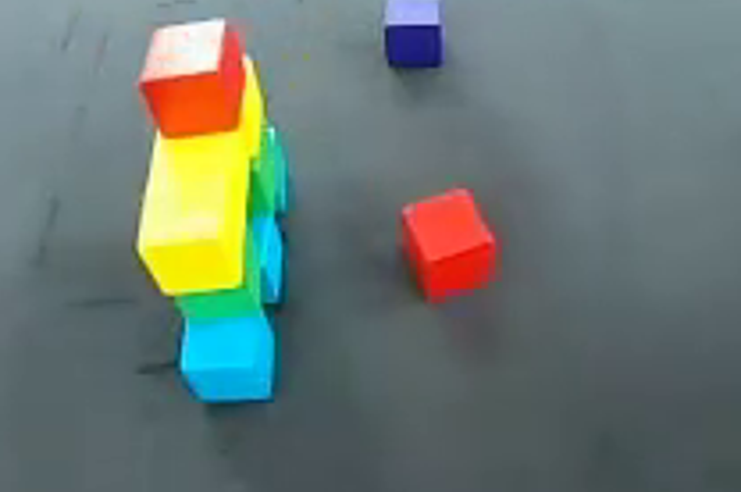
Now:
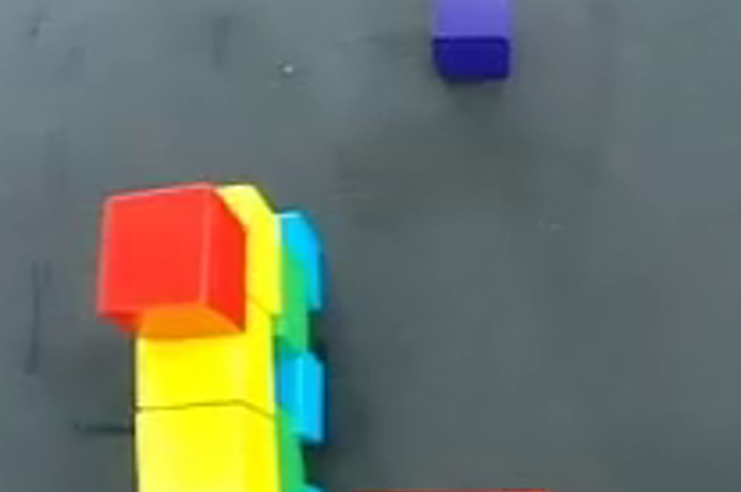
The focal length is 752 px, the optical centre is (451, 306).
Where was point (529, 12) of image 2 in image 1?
[465, 28]
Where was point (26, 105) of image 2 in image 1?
[55, 85]
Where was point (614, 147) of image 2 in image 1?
[527, 111]
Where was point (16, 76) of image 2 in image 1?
[47, 66]
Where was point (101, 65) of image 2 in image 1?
[121, 59]
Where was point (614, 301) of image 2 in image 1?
[527, 210]
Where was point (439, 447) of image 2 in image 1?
[381, 312]
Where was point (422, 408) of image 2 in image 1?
[367, 283]
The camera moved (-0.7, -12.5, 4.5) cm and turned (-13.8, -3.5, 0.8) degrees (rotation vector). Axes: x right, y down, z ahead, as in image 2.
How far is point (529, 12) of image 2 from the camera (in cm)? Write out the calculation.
In image 1: (465, 28)
Lens distortion: too large to triangulate
Depth by eye ≈ 32.1 cm
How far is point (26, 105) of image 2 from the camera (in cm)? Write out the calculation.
In image 1: (55, 85)
Lens distortion: too large to triangulate
Depth by eye ≈ 33.0 cm
